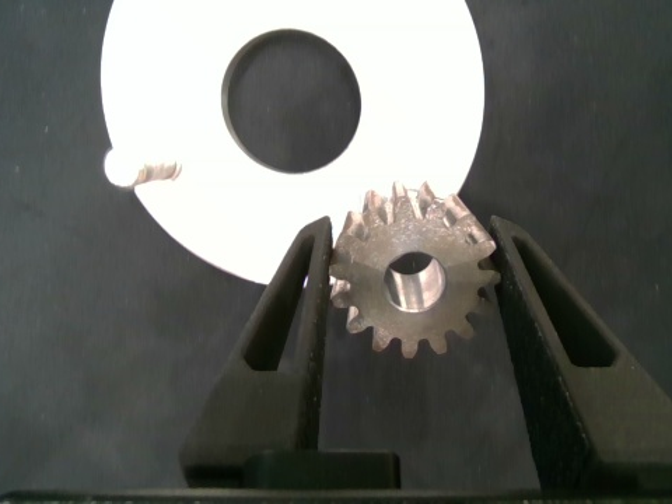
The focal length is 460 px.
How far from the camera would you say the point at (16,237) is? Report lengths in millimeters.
around 199 millimeters
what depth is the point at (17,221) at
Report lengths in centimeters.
around 19.7 centimeters
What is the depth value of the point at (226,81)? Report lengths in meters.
around 0.168 meters
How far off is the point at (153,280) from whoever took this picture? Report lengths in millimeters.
around 198 millimeters
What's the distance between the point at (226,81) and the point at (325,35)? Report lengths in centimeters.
around 4.0 centimeters
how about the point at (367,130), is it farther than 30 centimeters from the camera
no
